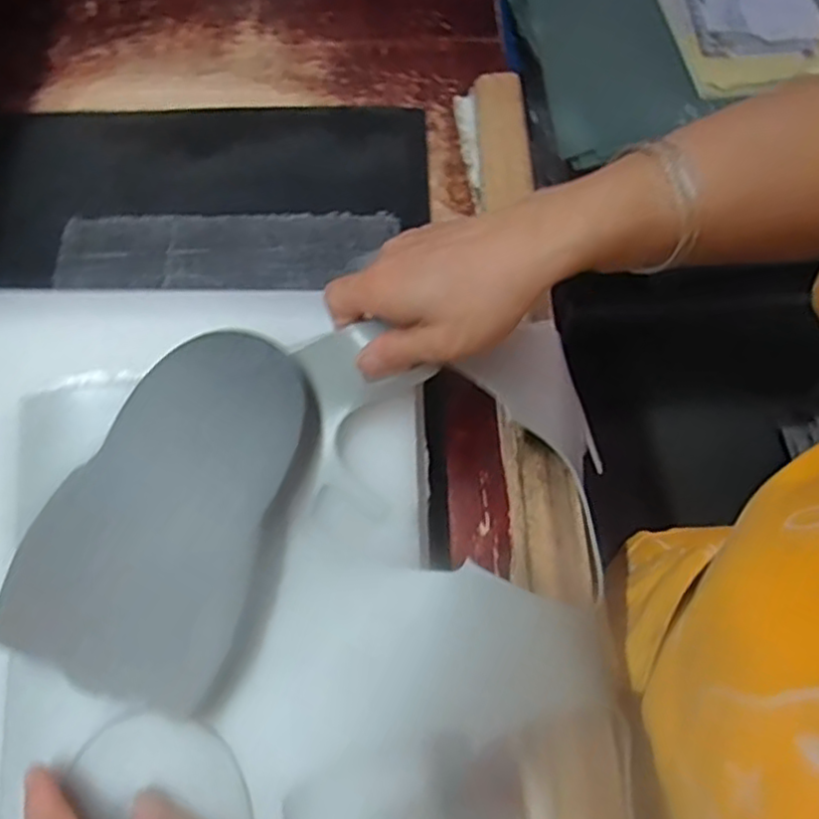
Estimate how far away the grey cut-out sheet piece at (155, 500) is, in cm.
33.8
